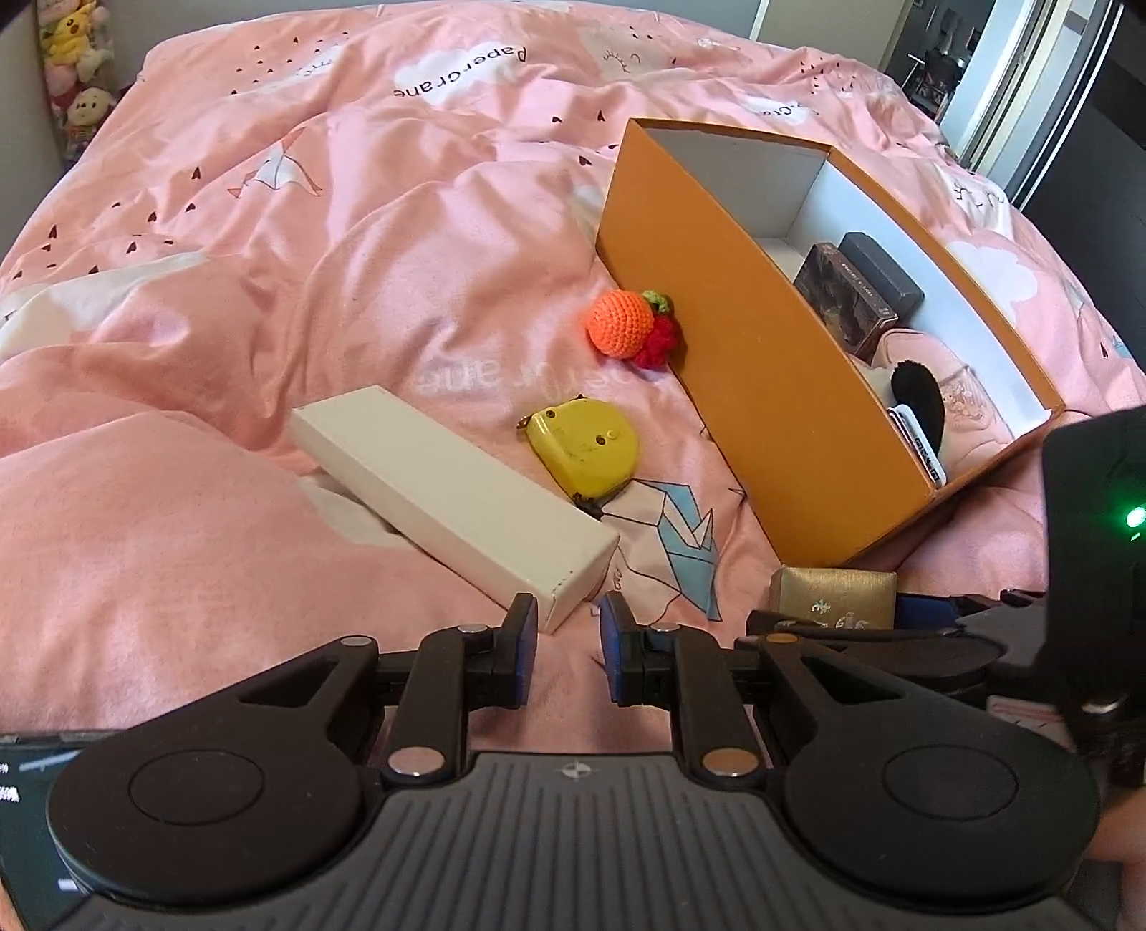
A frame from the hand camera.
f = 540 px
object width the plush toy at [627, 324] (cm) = 5.6
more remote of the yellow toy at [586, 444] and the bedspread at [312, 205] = bedspread
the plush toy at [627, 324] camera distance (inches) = 11.7
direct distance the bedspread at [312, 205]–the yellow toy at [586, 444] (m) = 0.289
